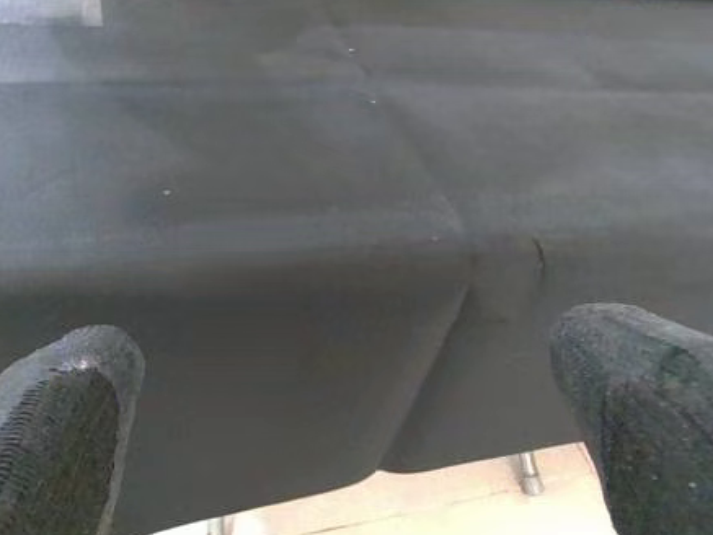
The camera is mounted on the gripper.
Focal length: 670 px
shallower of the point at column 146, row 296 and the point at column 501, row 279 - The point at column 146, row 296.
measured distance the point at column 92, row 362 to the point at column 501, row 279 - 20.7 cm.
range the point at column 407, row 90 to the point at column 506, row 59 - 6.8 cm.
